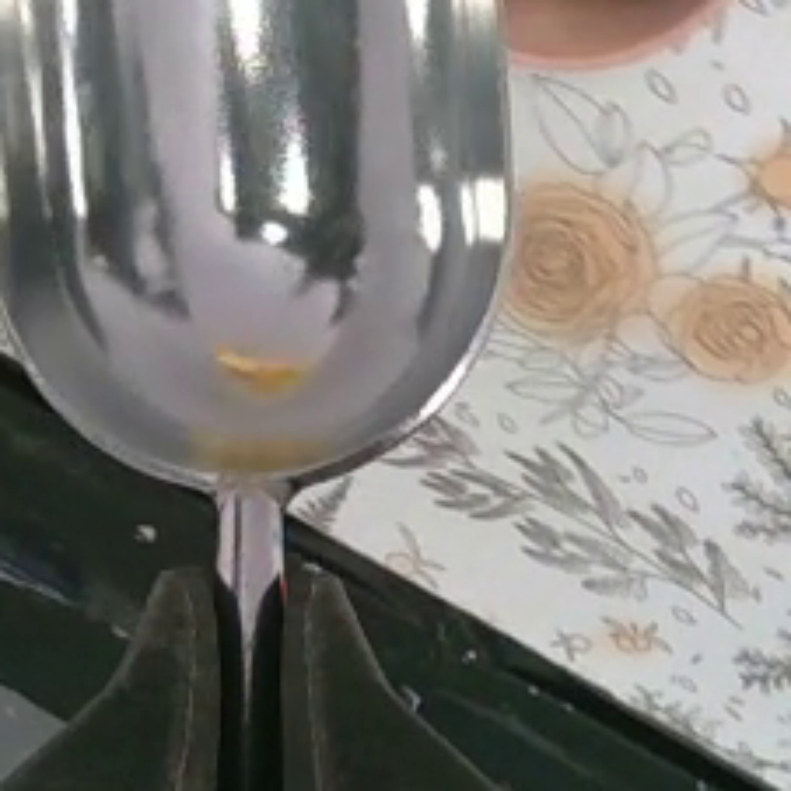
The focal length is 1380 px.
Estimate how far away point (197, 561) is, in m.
0.410
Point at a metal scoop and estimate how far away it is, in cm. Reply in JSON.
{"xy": [239, 8], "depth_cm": 11.1}
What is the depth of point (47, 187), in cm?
12.0
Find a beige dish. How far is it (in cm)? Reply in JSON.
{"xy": [610, 19], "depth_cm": 25.6}
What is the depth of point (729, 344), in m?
0.312
